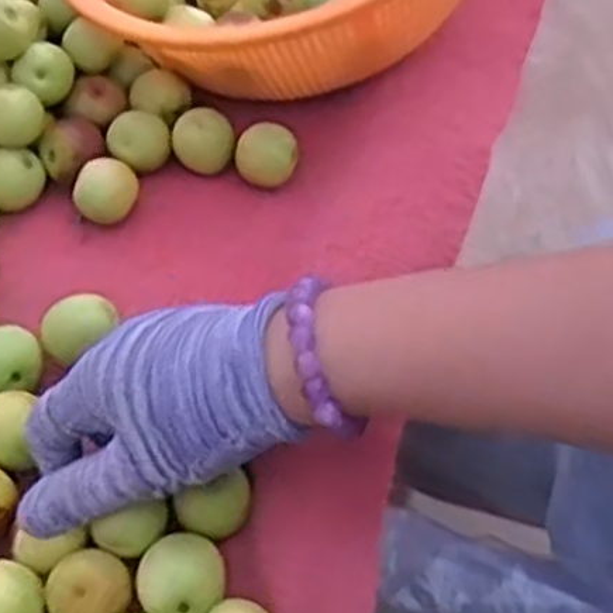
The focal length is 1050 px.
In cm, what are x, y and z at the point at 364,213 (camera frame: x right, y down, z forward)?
(2.9, -4.6, 51.7)

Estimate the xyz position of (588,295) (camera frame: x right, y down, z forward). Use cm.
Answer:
(9.7, -0.4, 36.2)

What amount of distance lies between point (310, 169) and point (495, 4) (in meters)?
0.154

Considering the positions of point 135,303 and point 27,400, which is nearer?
point 27,400

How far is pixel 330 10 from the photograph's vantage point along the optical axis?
0.503 metres

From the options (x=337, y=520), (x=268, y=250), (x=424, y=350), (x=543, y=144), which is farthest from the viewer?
(x=543, y=144)

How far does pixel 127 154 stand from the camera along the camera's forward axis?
21.94 inches

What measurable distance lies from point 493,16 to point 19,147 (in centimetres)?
27.4

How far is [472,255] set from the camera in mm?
998

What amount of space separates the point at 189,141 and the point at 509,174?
0.561 metres

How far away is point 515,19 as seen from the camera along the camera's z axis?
1.936ft

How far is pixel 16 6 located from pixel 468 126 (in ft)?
0.795

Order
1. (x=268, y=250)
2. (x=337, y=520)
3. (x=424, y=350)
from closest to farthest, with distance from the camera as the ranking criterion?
(x=424, y=350) < (x=337, y=520) < (x=268, y=250)

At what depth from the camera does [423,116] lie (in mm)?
552

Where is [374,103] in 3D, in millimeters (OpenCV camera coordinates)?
(37, -111, 568)

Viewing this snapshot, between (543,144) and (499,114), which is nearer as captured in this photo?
(499,114)

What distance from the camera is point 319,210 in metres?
0.538

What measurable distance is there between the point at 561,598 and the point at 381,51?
299mm

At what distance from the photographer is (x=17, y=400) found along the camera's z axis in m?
0.467

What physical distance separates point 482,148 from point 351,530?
205mm

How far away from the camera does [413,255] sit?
49.9 centimetres

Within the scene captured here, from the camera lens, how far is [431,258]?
500 mm

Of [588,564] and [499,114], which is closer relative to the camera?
[588,564]
